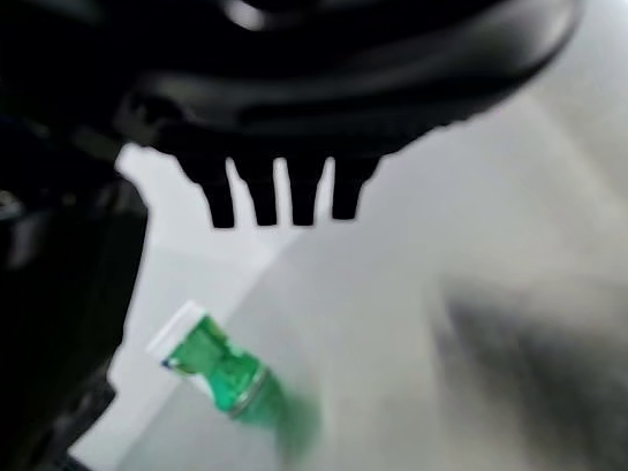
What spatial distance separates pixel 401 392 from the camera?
122 millimetres

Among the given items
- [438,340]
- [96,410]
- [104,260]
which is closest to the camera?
[104,260]

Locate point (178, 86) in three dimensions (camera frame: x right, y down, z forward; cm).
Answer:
(-2.1, -2.3, 5.3)

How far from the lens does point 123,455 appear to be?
52.5cm

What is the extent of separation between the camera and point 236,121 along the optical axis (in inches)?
2.41

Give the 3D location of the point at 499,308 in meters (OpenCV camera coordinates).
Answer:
(0.058, 0.023, 0.114)

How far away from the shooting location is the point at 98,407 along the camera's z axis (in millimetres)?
88

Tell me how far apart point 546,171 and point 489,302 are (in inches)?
2.43

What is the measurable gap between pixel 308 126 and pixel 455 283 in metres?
0.098

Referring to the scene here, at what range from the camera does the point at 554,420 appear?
3.29 inches

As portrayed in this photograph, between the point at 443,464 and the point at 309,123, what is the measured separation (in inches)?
3.68

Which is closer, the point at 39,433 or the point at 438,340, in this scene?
the point at 39,433

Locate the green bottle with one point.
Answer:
[231,377]

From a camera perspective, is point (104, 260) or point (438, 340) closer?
point (104, 260)

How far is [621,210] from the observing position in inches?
4.38

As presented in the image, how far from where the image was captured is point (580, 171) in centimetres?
13.0

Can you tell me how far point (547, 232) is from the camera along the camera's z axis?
0.120 m

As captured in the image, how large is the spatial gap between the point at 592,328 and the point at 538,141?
0.096 meters
